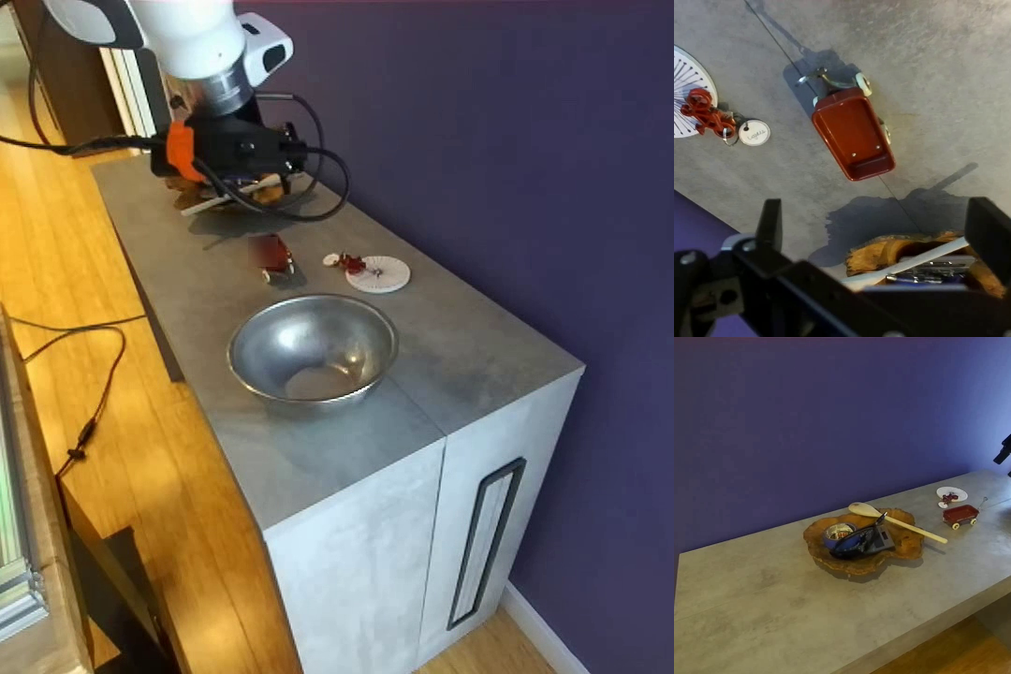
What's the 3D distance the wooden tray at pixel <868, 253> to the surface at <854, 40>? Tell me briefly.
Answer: About 275mm apart.
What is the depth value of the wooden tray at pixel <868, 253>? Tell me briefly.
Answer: 450mm, roughly.
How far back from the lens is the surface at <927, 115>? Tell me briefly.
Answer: That's 341mm.
